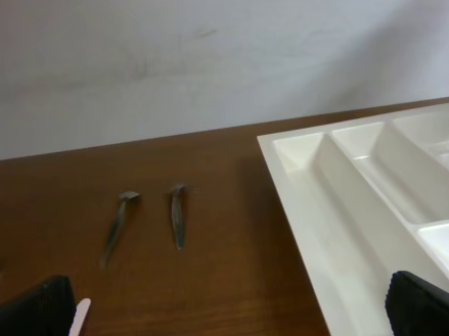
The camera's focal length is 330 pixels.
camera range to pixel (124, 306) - 30.6 centimeters
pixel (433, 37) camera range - 55.3 centimeters
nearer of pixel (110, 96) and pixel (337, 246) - Pixel (337, 246)
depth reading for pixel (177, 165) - 53.4 centimeters
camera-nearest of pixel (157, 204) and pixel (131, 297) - Pixel (131, 297)
